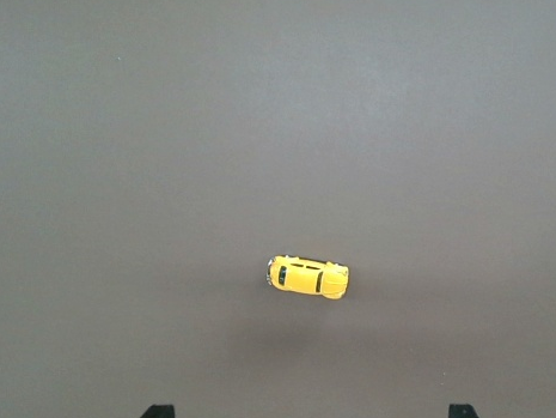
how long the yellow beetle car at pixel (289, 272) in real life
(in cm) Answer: 10.7 cm
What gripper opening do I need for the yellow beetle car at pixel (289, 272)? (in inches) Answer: 1.8 in
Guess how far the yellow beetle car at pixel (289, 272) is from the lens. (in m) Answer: 0.611 m
